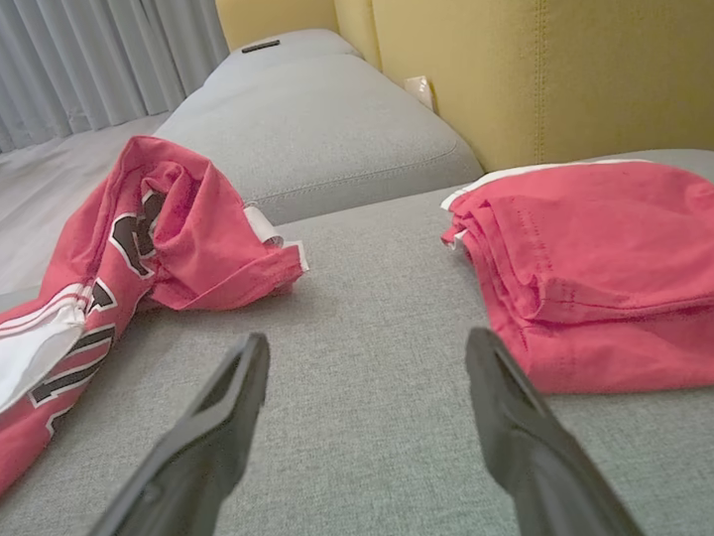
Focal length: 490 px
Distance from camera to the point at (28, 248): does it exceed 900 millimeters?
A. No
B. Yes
B

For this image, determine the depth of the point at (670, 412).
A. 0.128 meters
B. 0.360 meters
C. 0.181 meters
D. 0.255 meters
C

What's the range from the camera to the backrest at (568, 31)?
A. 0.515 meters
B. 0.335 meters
A

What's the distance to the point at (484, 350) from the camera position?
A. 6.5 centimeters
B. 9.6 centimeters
B

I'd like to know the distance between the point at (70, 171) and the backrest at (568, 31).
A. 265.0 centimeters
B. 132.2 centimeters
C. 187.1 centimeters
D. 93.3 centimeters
A

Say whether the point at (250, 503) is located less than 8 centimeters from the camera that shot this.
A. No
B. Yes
A

